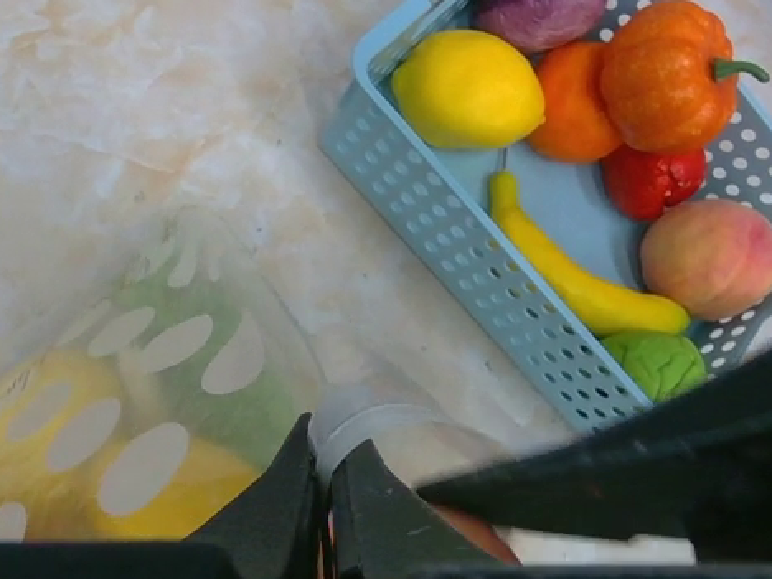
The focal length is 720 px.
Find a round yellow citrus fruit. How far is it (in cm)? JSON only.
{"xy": [466, 88], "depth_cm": 39.3}
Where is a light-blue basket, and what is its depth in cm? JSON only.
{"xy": [423, 183], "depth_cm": 36.6}
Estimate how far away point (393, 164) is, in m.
0.372
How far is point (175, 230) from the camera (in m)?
0.377
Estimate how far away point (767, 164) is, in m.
0.446
